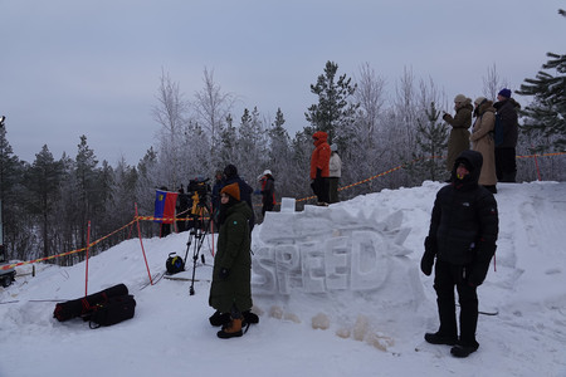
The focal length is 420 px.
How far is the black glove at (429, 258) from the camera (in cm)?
385.0
